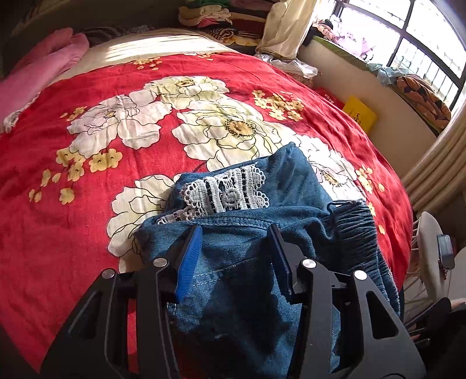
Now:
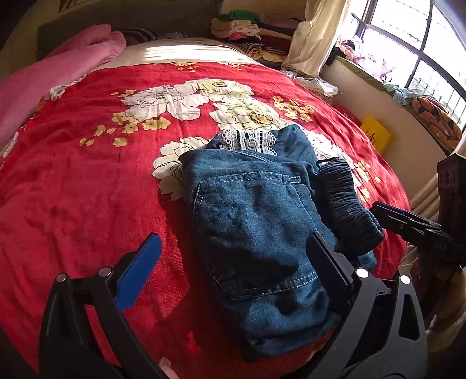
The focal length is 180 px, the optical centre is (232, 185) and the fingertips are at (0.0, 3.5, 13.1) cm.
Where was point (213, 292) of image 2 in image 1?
out of view
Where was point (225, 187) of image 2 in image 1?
[204, 292]
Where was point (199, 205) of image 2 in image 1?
[173, 314]
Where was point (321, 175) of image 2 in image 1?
[337, 240]
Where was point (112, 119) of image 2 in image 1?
[56, 159]
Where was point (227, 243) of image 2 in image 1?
[215, 358]
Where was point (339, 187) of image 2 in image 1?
[360, 258]
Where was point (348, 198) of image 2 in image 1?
[370, 270]
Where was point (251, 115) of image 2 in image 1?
[228, 123]
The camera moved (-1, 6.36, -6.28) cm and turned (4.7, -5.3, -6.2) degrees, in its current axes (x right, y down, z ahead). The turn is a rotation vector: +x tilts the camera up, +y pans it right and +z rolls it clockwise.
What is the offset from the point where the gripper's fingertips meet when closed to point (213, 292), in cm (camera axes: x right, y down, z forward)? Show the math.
Match in image 1: out of view, so can't triangulate
Depth by eye ≈ 11.4 cm
Right of the camera ≈ -1.4 cm
Down from the camera ≈ 7.8 cm
From the fingertips = (right, down, depth) - fingertips = (-1.4, 7.8, 11.4) - (0.0, 3.5, 13.1) = (-1.4, 4.3, -1.7) cm
Between the fingers? no
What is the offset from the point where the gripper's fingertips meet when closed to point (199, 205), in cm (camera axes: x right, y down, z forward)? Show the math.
Match in image 1: (173, 314)
Lens distortion: too large to triangulate
Depth by eye ≈ 14.0 cm
Right of the camera = (x - centre x) × depth / focal length = (199 - 232) × 14.0 / 180 = -2.6 cm
Down from the camera = (y - centre y) × depth / focal length = (205 - 185) × 14.0 / 180 = 1.6 cm
From the fingertips = (right, down, depth) - fingertips = (-2.6, 1.6, 14.0) - (0.0, 3.5, 13.1) = (-2.6, -1.9, 0.9) cm
Between the fingers? maybe
